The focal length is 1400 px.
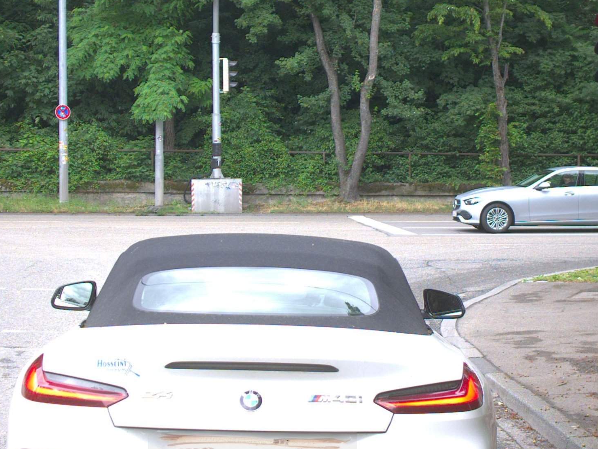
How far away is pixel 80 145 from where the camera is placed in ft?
131

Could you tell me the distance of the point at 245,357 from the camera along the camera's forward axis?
4.95 metres

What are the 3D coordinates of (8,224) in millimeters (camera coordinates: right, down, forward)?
(-6813, 5, 32837)

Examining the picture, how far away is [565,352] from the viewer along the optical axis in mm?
12244

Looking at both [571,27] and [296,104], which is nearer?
[571,27]

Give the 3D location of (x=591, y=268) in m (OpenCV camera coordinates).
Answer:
(4.51, 0.67, 21.73)

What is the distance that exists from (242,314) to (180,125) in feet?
122

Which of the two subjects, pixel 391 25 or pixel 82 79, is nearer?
pixel 391 25

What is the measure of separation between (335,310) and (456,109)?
129 feet

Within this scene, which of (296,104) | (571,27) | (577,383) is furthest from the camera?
(296,104)

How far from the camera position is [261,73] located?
43686mm

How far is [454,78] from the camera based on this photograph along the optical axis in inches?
1645

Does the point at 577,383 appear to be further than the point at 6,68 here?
No

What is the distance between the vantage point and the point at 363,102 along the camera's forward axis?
1859 inches

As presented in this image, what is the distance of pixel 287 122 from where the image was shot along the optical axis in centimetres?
4375

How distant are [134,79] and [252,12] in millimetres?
4745

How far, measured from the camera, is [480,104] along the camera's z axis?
132ft

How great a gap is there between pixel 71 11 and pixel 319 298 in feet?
131

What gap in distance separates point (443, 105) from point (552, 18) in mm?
4841

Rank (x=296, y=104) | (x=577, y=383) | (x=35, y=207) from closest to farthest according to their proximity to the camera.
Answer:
(x=577, y=383) < (x=35, y=207) < (x=296, y=104)

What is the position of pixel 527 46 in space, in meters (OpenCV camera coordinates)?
(6.89, -5.35, 42.39)

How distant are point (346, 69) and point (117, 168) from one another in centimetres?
737

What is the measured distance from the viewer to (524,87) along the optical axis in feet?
138
